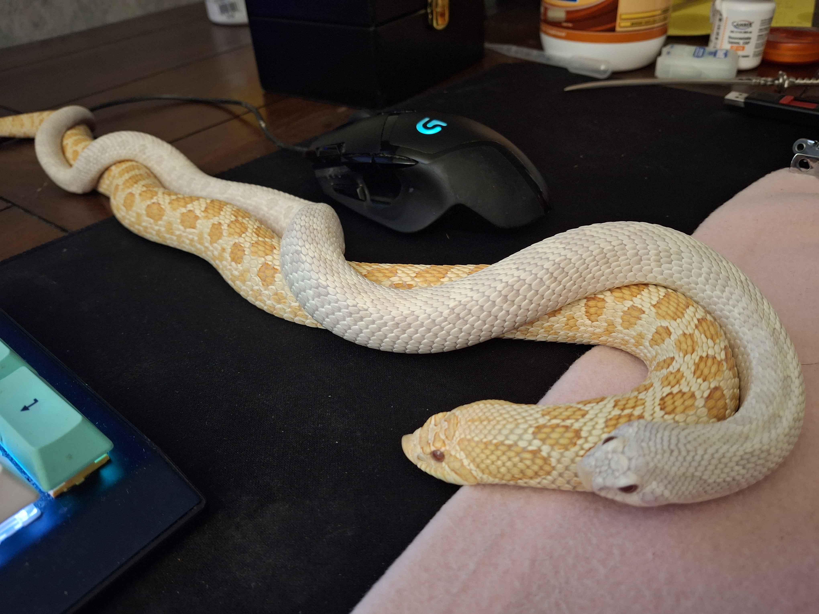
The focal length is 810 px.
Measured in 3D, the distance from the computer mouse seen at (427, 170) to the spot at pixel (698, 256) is 5 inches.
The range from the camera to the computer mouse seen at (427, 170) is 15 inches.
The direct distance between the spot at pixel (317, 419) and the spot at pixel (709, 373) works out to 6 inches.
